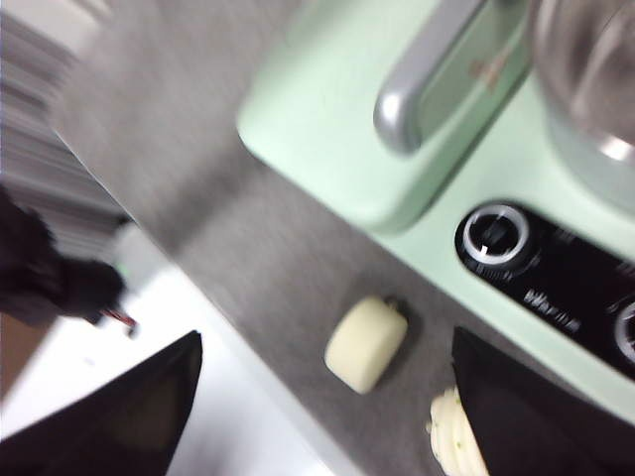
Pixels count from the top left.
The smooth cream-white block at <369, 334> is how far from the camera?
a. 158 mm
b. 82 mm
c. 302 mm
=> c
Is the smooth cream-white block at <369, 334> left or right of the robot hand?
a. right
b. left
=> a
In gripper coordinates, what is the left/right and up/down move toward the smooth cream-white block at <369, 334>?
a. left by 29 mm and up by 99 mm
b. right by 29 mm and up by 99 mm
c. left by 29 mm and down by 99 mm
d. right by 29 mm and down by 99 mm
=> d
